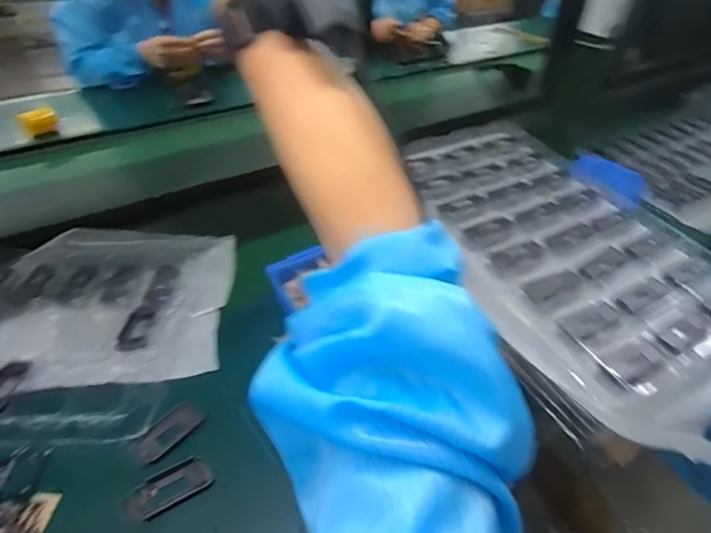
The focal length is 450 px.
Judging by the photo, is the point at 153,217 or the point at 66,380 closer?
the point at 66,380

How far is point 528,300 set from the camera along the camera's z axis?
1.728 feet

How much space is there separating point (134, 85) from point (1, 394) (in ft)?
3.231

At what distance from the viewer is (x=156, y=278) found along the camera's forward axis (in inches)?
27.40

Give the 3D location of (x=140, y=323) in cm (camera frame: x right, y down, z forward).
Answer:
(-29.0, 7.7, 63.8)

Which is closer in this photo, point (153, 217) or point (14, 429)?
point (14, 429)

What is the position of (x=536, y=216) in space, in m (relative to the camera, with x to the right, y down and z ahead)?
(0.263, -0.072, 0.636)

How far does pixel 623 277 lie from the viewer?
1.792ft

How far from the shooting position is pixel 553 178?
2.323 ft

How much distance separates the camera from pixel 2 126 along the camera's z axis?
1.141m

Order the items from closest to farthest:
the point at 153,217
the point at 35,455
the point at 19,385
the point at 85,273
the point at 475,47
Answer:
the point at 35,455 < the point at 19,385 < the point at 85,273 < the point at 153,217 < the point at 475,47

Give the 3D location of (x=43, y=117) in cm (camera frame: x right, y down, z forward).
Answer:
(-69.0, -33.2, 105.8)

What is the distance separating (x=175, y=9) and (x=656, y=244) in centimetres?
128.6

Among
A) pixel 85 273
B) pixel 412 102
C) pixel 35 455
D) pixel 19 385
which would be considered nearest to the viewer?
pixel 35 455

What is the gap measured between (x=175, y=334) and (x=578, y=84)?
138.4 cm

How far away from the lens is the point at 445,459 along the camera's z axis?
190 millimetres

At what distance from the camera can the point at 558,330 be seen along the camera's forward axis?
495mm

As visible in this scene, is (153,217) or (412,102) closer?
(153,217)

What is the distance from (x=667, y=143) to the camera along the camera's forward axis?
3.453 feet

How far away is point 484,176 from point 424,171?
95 millimetres

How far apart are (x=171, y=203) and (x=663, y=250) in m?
0.840

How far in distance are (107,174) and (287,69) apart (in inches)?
34.84

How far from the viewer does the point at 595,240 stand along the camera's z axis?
59.9cm
